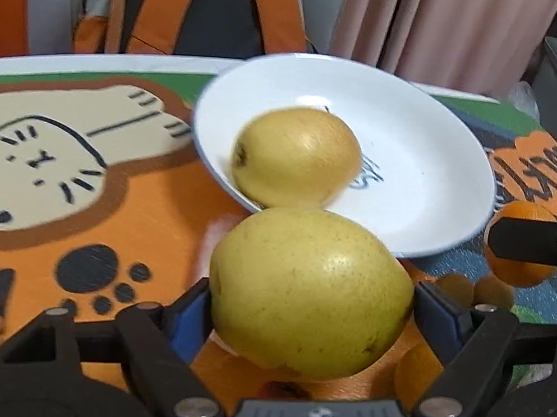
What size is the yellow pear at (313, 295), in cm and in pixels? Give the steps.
Physical size ≈ 6.3 cm
Edges: (210, 260), (403, 326)
Apparent size = √((403 − 210)² + (326 − 260)²) = 204 px
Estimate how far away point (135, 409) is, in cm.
5.6
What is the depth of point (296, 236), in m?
0.119
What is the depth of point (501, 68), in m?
1.834
